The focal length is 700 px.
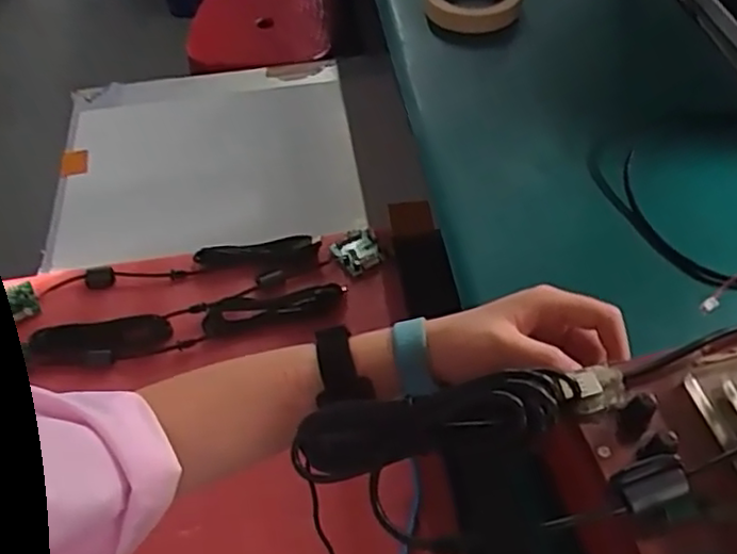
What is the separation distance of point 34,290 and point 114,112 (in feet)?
1.088

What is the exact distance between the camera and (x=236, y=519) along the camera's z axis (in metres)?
0.631

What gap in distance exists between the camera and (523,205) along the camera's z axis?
67.5 cm

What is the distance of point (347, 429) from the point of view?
1.246ft

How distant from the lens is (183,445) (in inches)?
17.13

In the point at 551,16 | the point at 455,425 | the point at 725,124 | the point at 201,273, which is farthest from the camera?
the point at 201,273

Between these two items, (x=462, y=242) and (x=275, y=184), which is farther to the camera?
(x=275, y=184)

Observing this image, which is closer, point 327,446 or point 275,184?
point 327,446

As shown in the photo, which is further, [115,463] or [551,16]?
[551,16]

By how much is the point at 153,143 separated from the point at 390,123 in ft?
1.124

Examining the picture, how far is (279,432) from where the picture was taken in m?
0.437

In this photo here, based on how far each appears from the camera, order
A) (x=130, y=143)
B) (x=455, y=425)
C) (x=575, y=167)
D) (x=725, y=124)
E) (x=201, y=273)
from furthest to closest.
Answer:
(x=130, y=143), (x=201, y=273), (x=575, y=167), (x=725, y=124), (x=455, y=425)

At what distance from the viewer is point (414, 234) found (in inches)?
32.64

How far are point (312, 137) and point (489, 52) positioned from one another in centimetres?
39.8

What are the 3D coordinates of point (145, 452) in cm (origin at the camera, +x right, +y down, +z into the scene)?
(-12.5, 9.8, 39.4)

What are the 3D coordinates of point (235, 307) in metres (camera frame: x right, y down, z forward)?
(-0.143, 0.033, 0.762)

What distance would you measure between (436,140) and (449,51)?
9.9cm

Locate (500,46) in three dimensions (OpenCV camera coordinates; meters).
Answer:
(0.129, -0.226, 0.692)

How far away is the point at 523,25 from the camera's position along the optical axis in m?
0.702

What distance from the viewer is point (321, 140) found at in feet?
3.382

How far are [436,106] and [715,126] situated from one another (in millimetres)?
241

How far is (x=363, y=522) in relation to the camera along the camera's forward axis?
622 millimetres

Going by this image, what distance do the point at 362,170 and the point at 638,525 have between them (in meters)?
0.781
